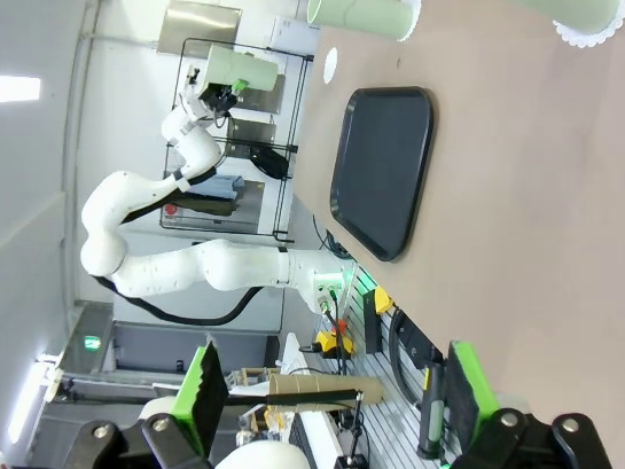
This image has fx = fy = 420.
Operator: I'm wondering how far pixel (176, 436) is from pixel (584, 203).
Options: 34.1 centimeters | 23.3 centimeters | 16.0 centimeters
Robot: 34.1 centimeters
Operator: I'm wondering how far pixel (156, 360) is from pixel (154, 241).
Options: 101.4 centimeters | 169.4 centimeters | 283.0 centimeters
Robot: 169.4 centimeters
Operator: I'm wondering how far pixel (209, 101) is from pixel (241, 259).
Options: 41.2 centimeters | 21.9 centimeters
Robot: 41.2 centimeters
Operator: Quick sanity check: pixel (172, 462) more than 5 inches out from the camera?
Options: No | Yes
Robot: No
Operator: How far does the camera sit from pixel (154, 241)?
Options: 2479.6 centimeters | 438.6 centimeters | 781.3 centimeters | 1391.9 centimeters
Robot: 438.6 centimeters
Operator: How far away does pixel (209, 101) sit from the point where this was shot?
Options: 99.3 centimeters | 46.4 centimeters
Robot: 99.3 centimeters
